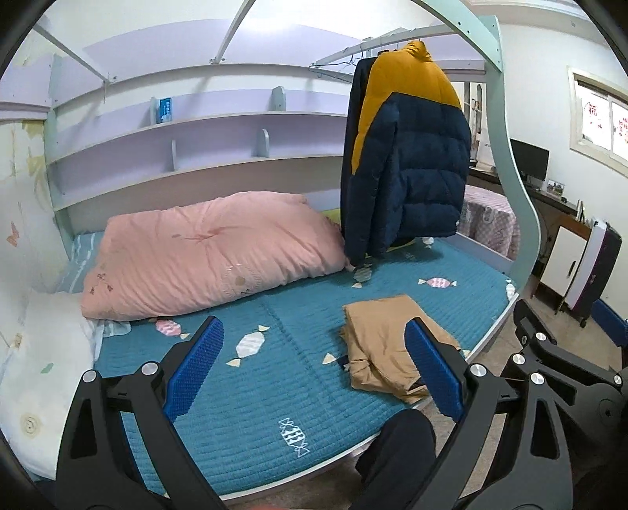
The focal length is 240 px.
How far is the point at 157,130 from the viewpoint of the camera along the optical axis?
0.861 m

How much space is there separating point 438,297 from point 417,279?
0.128m

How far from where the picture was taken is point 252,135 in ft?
3.694

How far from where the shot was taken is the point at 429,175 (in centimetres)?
78.8

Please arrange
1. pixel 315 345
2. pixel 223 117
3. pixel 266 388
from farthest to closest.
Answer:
1. pixel 223 117
2. pixel 315 345
3. pixel 266 388

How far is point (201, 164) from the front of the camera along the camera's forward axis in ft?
3.482

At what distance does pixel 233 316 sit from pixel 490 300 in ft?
3.072

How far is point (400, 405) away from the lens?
0.450 metres

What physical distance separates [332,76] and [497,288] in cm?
145.2

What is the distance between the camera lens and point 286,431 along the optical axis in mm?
400

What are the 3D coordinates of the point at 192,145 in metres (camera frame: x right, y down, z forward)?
(-0.599, -0.526, 0.993)

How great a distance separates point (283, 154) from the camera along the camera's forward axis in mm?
1253

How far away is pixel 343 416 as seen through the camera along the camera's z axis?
0.432 m

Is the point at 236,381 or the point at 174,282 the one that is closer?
the point at 236,381

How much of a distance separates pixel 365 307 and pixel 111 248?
88.9cm

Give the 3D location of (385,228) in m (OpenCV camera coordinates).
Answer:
(0.224, -0.074, 0.733)

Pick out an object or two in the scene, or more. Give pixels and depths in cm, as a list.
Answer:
- tan garment [389, 345]: 51.7 cm
- big pink pillow [212, 251]: 71.8 cm
- bed [275, 392]: 48.8 cm

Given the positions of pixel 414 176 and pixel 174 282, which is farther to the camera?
pixel 414 176
